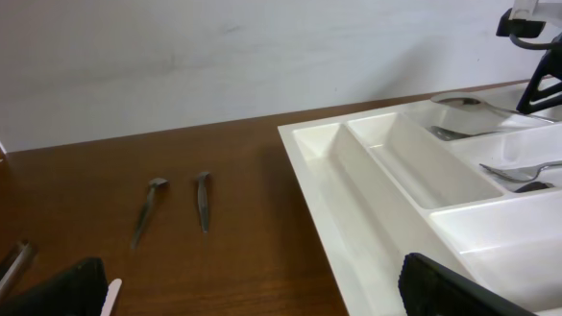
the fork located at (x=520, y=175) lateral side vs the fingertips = right
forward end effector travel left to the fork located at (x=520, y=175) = 9.6 inches
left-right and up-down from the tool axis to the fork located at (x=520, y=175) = 12.1 inches to the right, then 3.9 inches down
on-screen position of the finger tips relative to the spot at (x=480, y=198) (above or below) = below
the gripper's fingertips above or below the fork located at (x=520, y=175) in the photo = below
